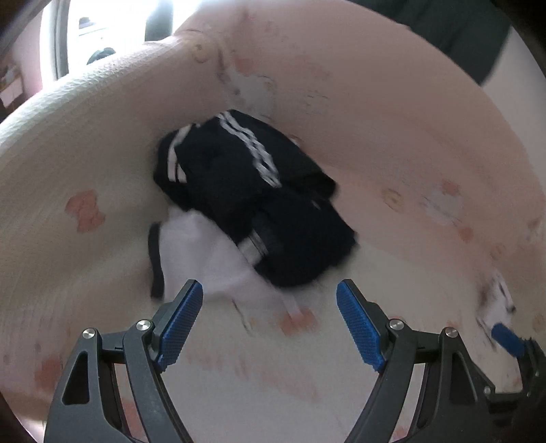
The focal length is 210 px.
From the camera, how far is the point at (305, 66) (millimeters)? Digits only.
312
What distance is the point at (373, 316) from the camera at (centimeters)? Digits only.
7.6
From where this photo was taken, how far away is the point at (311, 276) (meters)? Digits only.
0.270
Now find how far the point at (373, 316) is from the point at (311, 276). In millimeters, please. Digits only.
195
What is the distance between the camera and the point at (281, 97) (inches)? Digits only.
14.6
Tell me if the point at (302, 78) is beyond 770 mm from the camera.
nope
